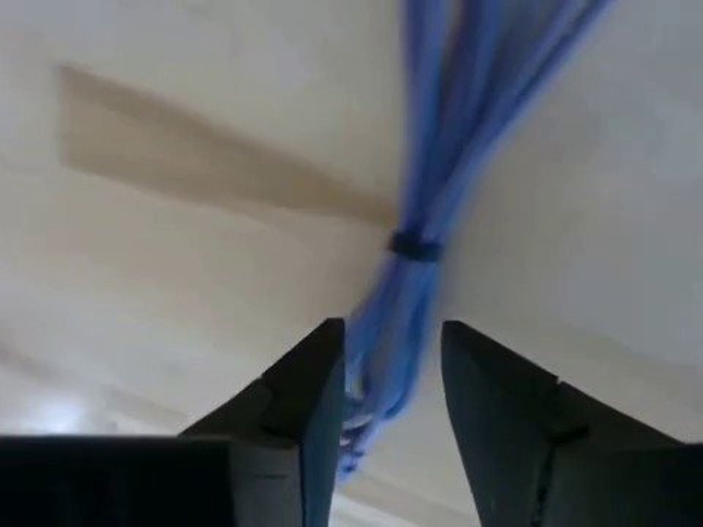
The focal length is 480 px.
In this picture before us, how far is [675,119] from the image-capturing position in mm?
110

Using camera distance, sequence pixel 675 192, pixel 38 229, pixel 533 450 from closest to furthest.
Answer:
pixel 533 450 → pixel 675 192 → pixel 38 229

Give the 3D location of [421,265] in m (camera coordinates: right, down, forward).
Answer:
(0.019, 0.001, 0.131)

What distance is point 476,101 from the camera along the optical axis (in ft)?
0.38

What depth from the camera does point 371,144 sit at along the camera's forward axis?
13.0cm

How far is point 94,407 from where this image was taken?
18.8 cm

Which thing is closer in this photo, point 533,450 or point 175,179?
point 533,450

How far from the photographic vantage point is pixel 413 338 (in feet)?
0.46

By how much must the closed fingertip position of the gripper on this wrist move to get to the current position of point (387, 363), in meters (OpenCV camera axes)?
(0.000, 0.010, 0.033)

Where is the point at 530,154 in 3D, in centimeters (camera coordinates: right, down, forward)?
(4.6, -2.8, 12.1)

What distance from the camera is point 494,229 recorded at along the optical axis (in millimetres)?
129

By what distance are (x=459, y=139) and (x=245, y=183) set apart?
0.06 meters

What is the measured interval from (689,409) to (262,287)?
0.13 m

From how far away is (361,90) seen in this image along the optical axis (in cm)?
12.6

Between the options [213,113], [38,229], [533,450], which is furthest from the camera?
[38,229]

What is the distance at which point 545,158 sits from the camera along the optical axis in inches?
4.73

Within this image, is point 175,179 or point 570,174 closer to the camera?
point 570,174

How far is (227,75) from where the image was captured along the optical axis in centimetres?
13.3

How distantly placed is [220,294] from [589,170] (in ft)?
0.38

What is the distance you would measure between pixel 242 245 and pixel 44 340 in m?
0.10

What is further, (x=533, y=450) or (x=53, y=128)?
(x=53, y=128)

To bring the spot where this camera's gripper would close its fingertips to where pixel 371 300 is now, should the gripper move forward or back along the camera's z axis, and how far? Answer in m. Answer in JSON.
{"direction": "forward", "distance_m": 0.033}

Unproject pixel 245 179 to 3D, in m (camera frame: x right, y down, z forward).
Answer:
(-0.032, -0.025, 0.142)

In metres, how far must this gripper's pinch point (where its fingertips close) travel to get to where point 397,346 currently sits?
0.03

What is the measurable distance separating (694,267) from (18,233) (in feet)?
0.70

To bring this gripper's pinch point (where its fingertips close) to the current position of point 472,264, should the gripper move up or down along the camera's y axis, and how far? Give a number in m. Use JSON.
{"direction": "up", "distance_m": 0.020}

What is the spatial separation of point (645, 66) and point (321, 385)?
0.340 feet
